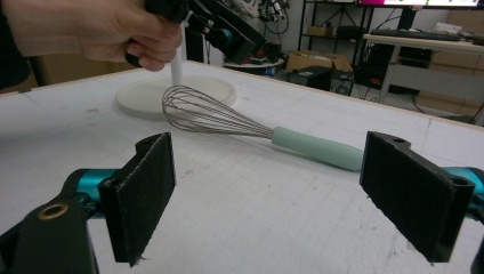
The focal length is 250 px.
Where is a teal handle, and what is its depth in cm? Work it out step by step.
Location: (333, 152)
Edge pixels: (314, 158), (320, 138)
Span in pixels = sqrt((320 - 314)^2 + (158 - 138)^2) = 21 px
Actual span: about 2.3 cm
Depth = focal length * actual span / span in pixels = 250 * 2.3 / 21 = 27.4 cm
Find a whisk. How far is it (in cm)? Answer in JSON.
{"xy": [196, 113], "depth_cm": 37.5}
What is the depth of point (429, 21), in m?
2.252
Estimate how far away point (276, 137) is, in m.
0.286
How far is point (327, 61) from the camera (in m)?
2.536
